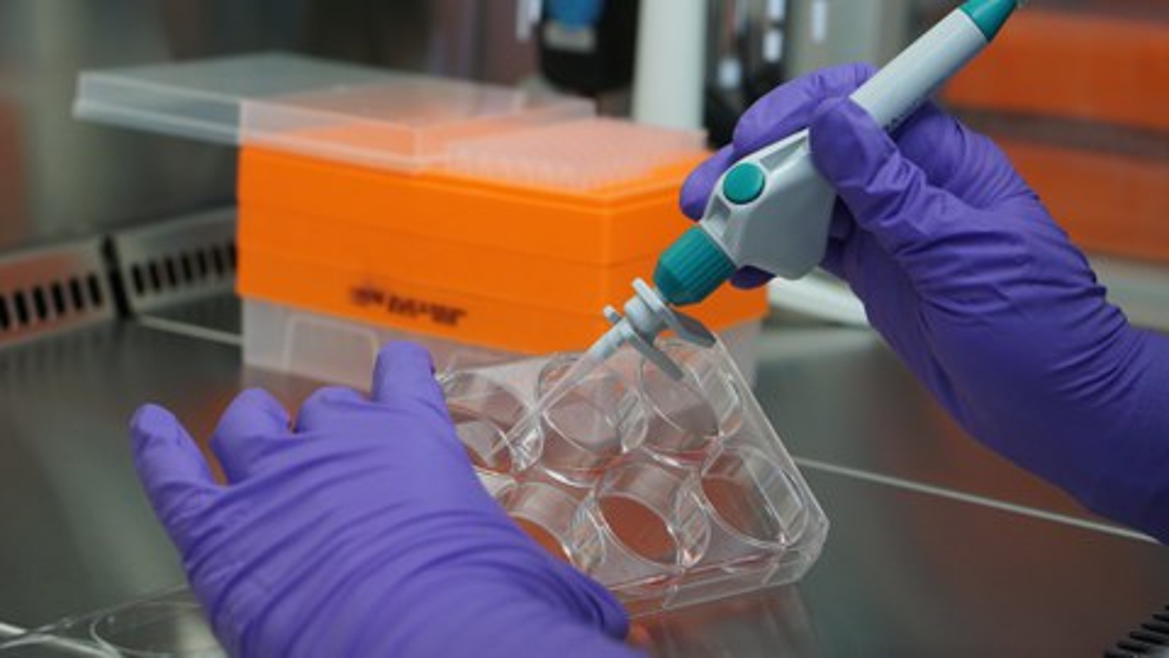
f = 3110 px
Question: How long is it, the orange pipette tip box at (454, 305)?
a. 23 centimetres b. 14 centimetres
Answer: b

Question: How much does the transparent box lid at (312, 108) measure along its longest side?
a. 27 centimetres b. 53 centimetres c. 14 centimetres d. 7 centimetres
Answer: c

